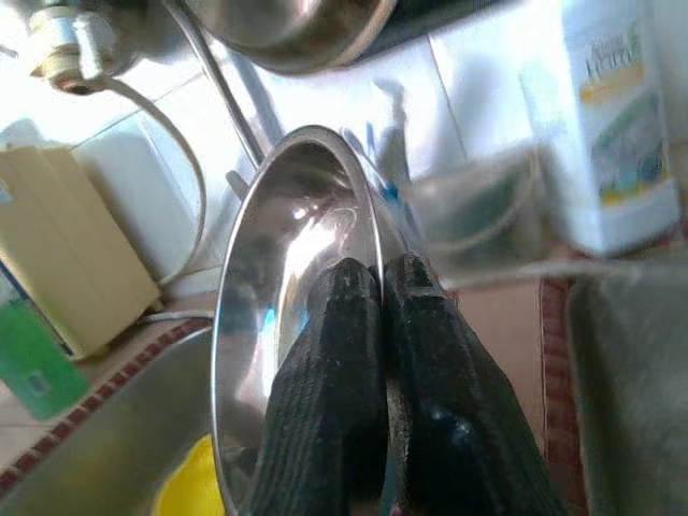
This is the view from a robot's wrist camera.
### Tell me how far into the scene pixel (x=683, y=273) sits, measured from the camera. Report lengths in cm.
30.7 centimetres

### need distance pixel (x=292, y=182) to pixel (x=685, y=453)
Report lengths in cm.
31.7 centimetres

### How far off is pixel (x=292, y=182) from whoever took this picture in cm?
19.3 centimetres

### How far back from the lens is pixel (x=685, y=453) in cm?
29.0 centimetres

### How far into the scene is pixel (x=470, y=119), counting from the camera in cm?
42.0 centimetres

